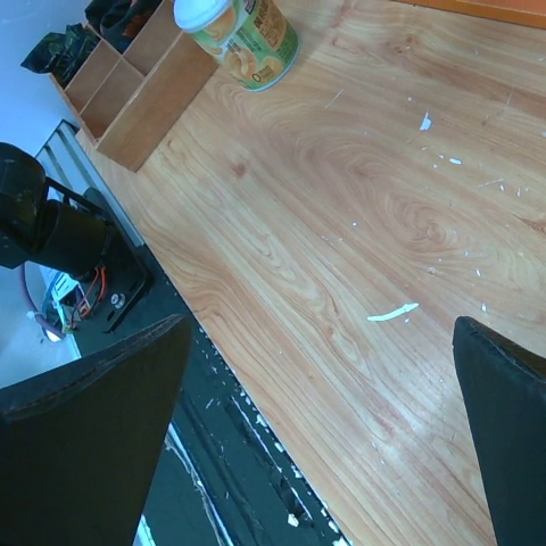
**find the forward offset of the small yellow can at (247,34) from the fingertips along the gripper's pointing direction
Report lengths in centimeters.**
31 centimeters.

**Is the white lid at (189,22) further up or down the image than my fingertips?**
Up.

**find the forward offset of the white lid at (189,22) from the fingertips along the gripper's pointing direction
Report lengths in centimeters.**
31 centimeters.

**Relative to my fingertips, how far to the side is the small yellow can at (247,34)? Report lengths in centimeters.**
Left by 7 centimeters.

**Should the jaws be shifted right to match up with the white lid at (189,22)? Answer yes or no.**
No.

